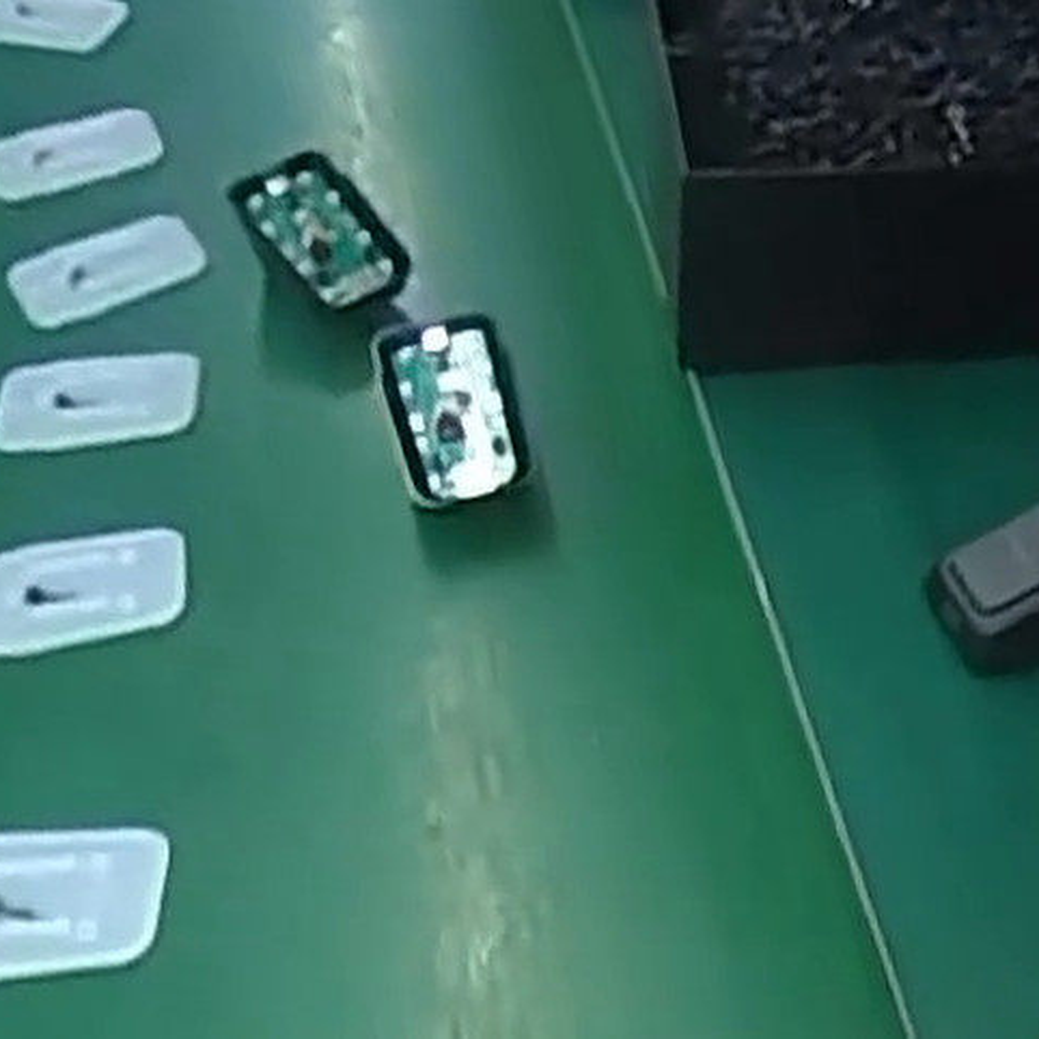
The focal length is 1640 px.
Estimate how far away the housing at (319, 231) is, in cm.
62.4
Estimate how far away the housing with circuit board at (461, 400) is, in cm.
55.3
